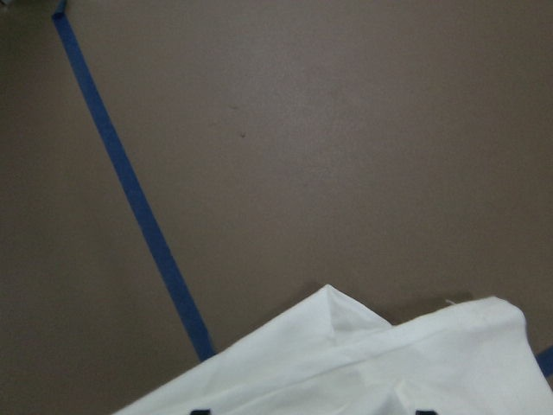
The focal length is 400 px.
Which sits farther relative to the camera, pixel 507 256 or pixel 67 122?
pixel 67 122

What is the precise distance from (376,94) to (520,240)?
0.117 m

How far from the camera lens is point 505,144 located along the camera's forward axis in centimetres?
23.1

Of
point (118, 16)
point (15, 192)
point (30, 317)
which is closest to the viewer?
point (30, 317)

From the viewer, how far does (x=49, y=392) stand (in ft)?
0.660

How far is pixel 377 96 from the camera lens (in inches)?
9.82

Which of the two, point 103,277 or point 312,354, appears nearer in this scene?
point 312,354

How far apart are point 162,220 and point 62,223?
60 millimetres

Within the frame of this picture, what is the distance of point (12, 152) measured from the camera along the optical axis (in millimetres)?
256

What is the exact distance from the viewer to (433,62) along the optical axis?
10.03 inches

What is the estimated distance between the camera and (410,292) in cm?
20.6

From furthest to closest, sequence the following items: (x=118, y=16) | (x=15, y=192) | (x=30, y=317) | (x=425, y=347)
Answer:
(x=118, y=16), (x=15, y=192), (x=30, y=317), (x=425, y=347)

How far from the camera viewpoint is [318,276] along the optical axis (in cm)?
21.3

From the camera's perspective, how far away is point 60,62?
0.915 feet

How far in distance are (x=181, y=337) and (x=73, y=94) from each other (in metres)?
0.179

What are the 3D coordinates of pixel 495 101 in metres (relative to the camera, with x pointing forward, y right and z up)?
(0.242, 0.132, 0.063)

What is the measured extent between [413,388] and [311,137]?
0.146m

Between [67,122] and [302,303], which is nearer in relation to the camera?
[302,303]

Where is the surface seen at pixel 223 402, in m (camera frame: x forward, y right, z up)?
(0.193, -0.026, -0.095)

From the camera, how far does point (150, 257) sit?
224 mm

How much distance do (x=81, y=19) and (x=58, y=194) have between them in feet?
0.457

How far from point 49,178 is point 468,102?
261mm

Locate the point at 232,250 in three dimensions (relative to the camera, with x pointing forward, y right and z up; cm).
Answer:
(22.2, -2.5, -2.4)
